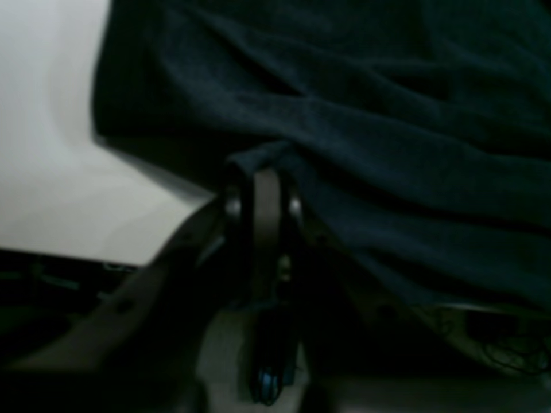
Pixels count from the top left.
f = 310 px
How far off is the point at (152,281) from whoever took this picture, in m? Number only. 0.070
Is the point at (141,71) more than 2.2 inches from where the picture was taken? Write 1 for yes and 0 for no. 1
